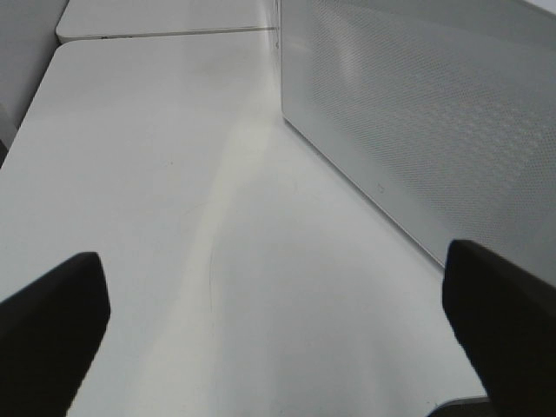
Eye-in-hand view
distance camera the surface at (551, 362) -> about 0.080 meters
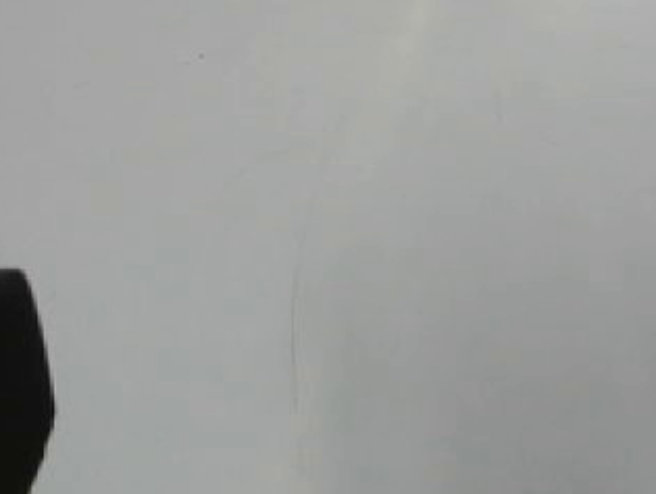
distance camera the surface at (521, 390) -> about 0.386 meters
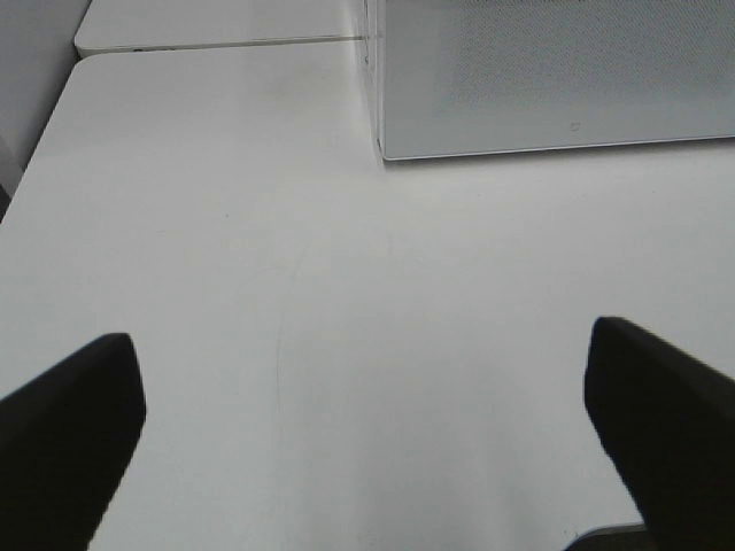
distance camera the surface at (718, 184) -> about 0.515 meters
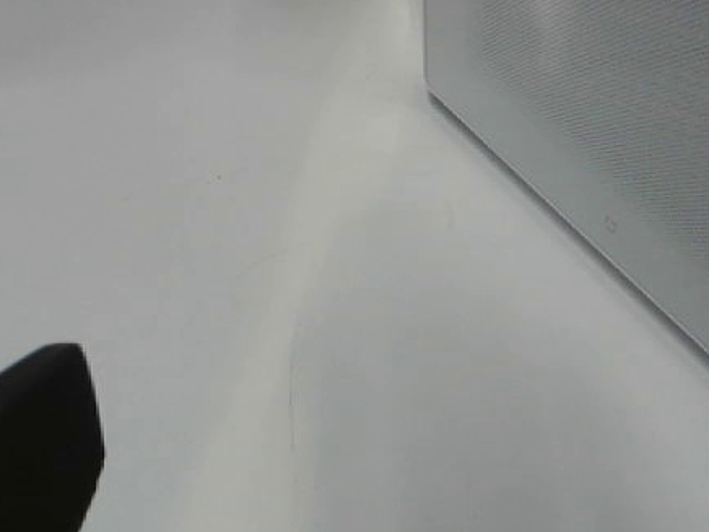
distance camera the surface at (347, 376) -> about 0.412 meters
